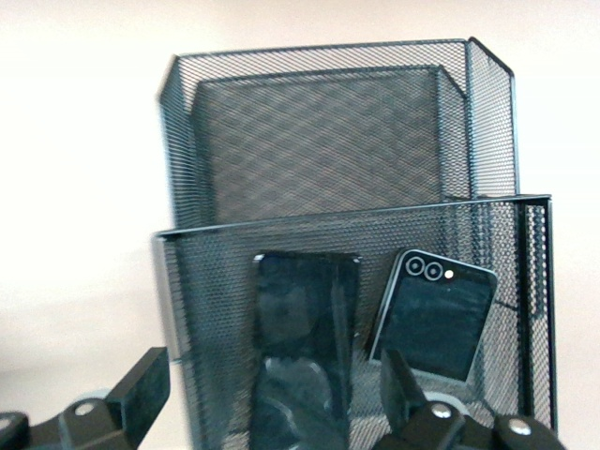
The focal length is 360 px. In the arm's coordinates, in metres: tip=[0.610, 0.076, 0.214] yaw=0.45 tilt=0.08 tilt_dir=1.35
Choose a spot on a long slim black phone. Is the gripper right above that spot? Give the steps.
Long slim black phone: at (305, 328)
Going straight down, the gripper lands at: (279, 309)
Offset right in the picture: about 0.018 m
Offset up in the picture: about -0.014 m
Picture right, in the arm's axes = (cos(yaw), sin(yaw)) = (cos(0.45), sin(0.45)) = (0.900, 0.435)
Picture up, in the arm's axes = (-sin(yaw), cos(yaw)) = (-0.435, 0.900)
Move = offset right * picture right + offset up * picture up = 0.018 * (0.900, 0.435) + (-0.014) * (-0.435, 0.900) = (0.022, -0.005) m
New position = tip + move = (0.610, 0.076) + (0.022, -0.005) = (0.632, 0.071) m
Length of the move = sqrt(0.022^2 + (-0.005)^2) = 0.023 m
Lined up (within 0.02 m)? 0.023 >= 0.02, so no
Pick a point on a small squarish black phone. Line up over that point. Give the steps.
Small squarish black phone: at (437, 314)
Going straight down, the gripper lands at: (279, 309)
Offset right in the picture: about 0.105 m
Offset up in the picture: about -0.005 m
Picture right, in the arm's axes = (cos(yaw), sin(yaw)) = (cos(0.45), sin(0.45)) = (0.900, 0.435)
Picture up, in the arm's axes = (-sin(yaw), cos(yaw)) = (-0.435, 0.900)
Move = offset right * picture right + offset up * picture up = 0.105 * (0.900, 0.435) + (-0.005) * (-0.435, 0.900) = (0.097, 0.041) m
New position = tip + move = (0.610, 0.076) + (0.097, 0.041) = (0.707, 0.117) m
Length of the move = sqrt(0.097^2 + 0.041^2) = 0.105 m
Already lined up (within 0.02 m)? 0.105 >= 0.02, so no
